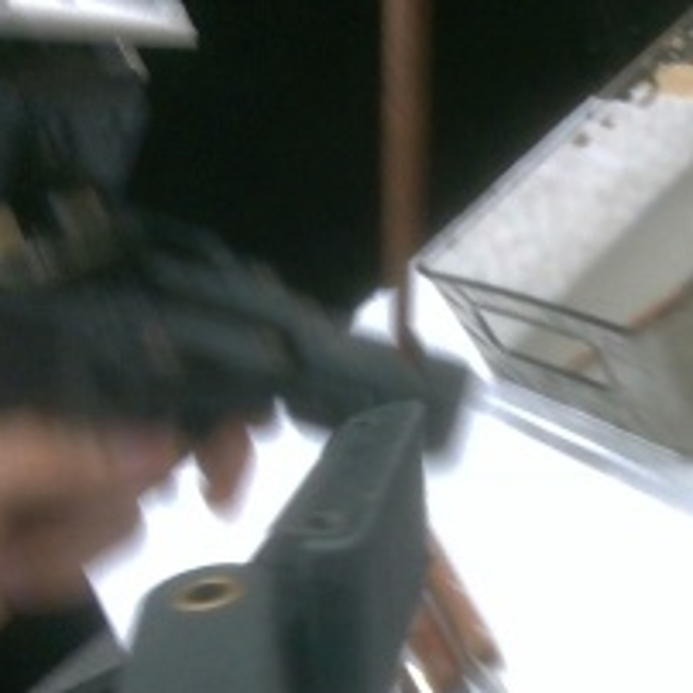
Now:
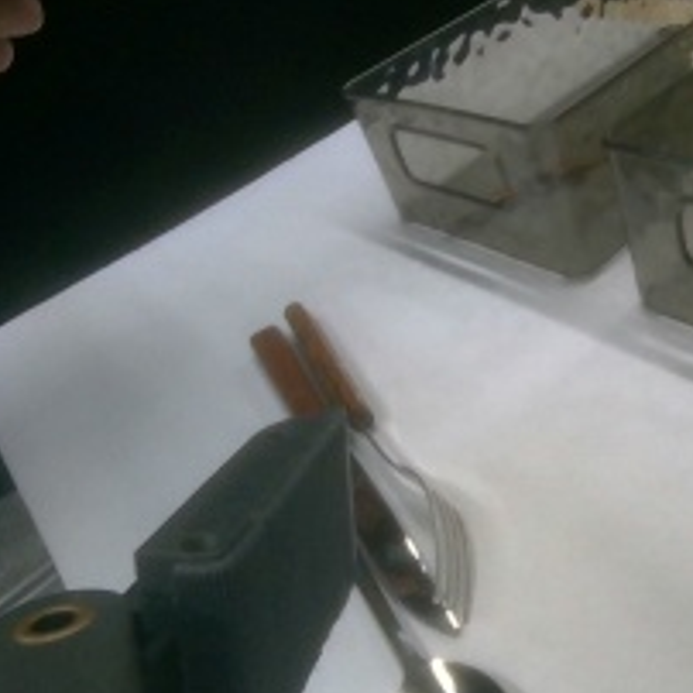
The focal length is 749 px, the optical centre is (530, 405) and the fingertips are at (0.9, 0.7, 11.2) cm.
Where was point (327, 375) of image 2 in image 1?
[445, 605]
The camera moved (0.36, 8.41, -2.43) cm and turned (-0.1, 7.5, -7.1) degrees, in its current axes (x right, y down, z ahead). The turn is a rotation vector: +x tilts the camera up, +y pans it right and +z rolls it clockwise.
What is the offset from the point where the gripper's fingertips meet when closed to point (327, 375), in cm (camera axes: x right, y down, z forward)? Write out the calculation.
Match in image 1: (445, 605)
Lens distortion: small
With the camera's turn undone = (445, 605) rotated by (0.1, -7.5, 7.1) degrees = (319, 590)
Parallax in y = 590 - 375 = 215 px
Pixels from centre = 590 - 405 = 185 px
Depth = (focal length * move down - pixels from centre * move ahead) / parallax = (749 * 8.41 - 185 * (-2.43)) / 215 = (6299.09 - (-449.55)) / 215 = 6748.64 / 215 = 31.4 cm
Right of the camera = (x - centre x) * depth / focal length = (327 - 530) * 31.4 / 749 = -8.5 cm
Down from the camera = (y - centre y) * depth / focal length = (375 - 405) * 31.4 / 749 = -1.3 cm
From the fingertips = (right, down, depth) - fingertips = (-8.5, -1.3, 31.4) - (0.9, 0.7, 11.2) = (-9.4, -2.0, 20.2) cm
Between the fingers? no
